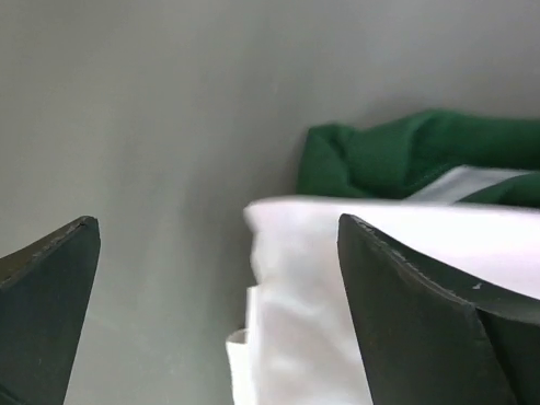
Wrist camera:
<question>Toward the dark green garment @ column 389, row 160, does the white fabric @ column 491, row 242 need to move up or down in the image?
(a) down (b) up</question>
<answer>b</answer>
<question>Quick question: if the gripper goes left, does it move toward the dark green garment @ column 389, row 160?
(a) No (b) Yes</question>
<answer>a</answer>
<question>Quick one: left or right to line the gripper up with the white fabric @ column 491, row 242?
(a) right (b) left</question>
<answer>a</answer>
